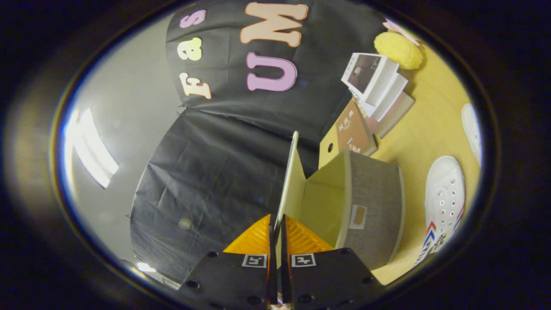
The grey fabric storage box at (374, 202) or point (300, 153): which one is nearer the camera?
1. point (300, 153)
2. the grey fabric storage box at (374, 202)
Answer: 2
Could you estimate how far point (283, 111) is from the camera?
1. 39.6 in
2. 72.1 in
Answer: 1
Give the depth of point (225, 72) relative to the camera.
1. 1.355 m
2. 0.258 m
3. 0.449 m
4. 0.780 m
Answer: 4
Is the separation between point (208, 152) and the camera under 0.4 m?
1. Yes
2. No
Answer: 2
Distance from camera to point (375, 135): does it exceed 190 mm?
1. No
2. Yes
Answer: 2
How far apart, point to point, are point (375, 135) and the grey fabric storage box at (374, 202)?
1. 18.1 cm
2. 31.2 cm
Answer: 2
